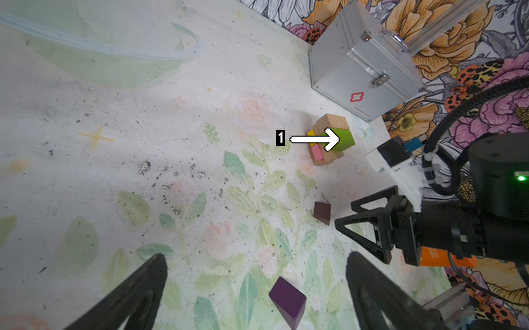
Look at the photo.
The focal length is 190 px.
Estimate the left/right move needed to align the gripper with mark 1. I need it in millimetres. Right: 147 millimeters.
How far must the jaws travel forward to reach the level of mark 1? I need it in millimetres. 255 millimeters.
